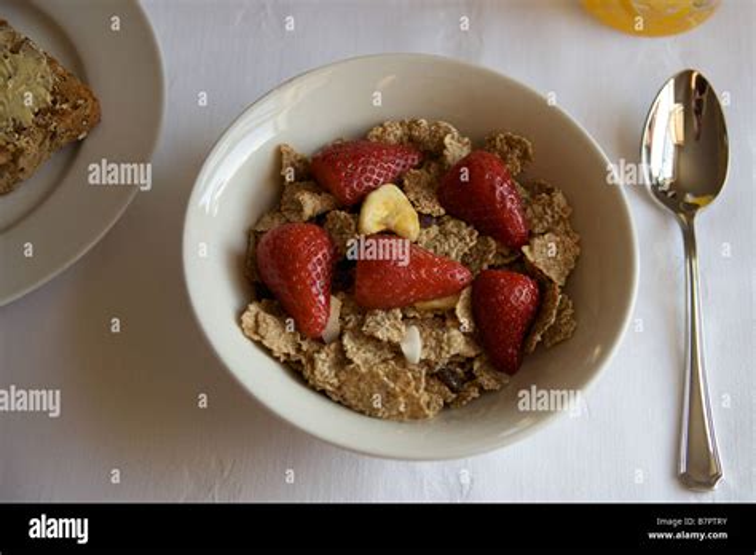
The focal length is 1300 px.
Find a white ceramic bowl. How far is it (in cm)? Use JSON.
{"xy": [353, 115], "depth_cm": 53.8}
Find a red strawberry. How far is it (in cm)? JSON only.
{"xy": [405, 275], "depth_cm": 49.8}
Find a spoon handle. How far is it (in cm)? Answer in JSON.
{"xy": [696, 389], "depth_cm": 53.5}
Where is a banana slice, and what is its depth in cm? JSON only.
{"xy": [388, 212], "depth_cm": 51.4}
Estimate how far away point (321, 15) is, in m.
0.600
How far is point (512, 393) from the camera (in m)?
0.497
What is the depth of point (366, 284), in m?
0.498
